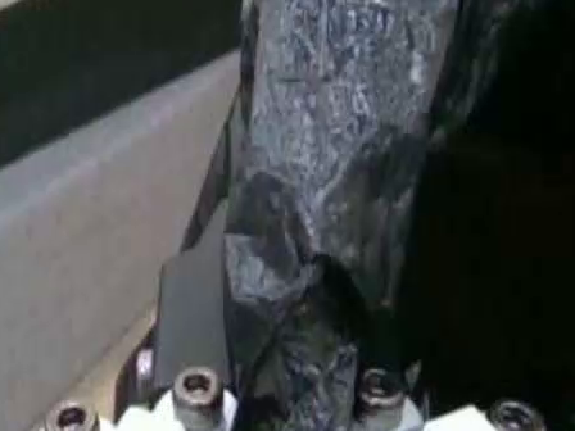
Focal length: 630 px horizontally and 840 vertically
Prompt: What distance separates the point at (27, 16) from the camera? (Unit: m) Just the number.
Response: 0.441

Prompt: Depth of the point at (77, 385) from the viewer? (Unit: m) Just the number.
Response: 0.559

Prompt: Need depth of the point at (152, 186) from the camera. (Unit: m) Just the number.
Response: 0.599

